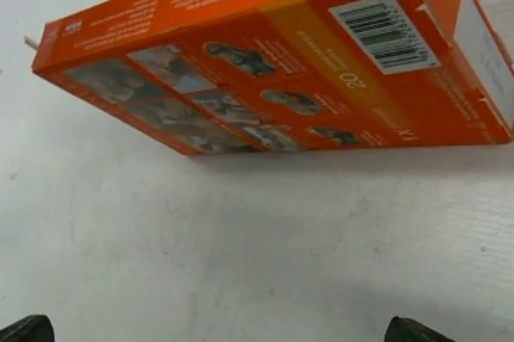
Check the distance from my fingertips to the orange pack at 339,34. (in cm)
8.8
